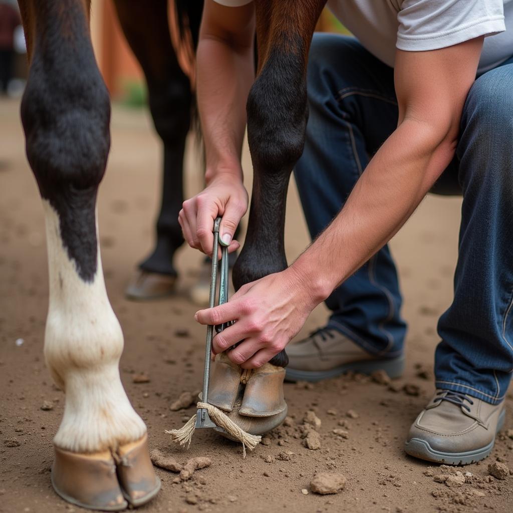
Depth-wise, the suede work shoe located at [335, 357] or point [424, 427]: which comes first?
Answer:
point [424, 427]
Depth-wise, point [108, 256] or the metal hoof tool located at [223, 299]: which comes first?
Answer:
metal hoof tool located at [223, 299]
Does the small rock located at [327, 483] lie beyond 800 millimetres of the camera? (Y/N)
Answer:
Y
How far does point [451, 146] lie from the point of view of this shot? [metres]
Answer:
1.682
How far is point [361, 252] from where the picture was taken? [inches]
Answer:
63.2
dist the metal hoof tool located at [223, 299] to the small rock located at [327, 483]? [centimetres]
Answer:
32.7
